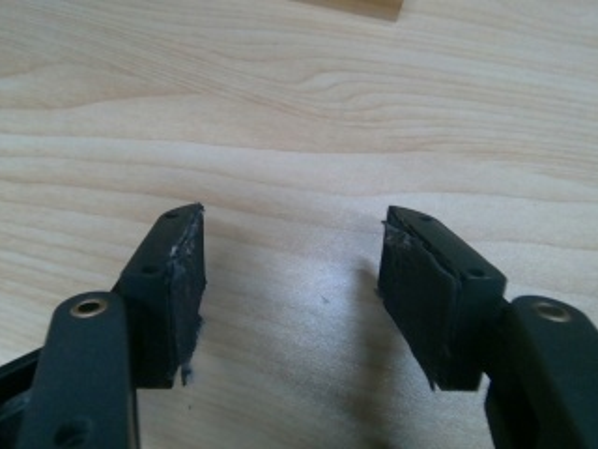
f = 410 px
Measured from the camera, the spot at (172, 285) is 7 cm away.
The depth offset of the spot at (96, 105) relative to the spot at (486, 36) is -3 cm.
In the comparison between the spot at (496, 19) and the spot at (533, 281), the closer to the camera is the spot at (533, 281).
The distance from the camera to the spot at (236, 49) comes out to 15 cm.
